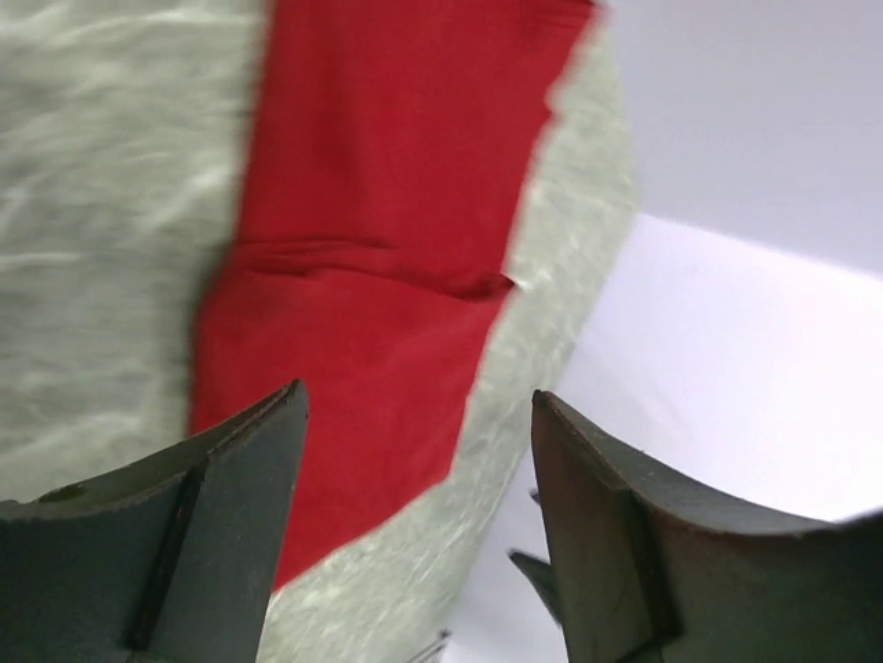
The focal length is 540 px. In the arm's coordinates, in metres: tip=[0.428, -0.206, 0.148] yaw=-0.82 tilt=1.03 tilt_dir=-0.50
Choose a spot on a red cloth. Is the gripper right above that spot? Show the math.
Red cloth: at (360, 286)
Where the gripper would land: (150, 278)
Gap right in the image ≈ 0.101 m
Gap up in the image ≈ -0.046 m
Image right, in the arm's axes = (cos(yaw), sin(yaw)) = (cos(-0.82), sin(-0.82)) = (0.682, -0.731)
Image up, in the arm's axes = (-sin(yaw), cos(yaw)) = (0.731, 0.682)
Move = gap right × image right + gap up × image up = 0.101 × (0.682, -0.731) + (-0.046) × (0.731, 0.682) = (0.035, -0.105) m
New position = tip + move = (0.428, -0.206) + (0.035, -0.105) = (0.463, -0.311) m
Length of the move = √(0.035² + (-0.105)²) = 0.111 m
Lined up (within 0.02 m)? 0.111 ≥ 0.02, so no
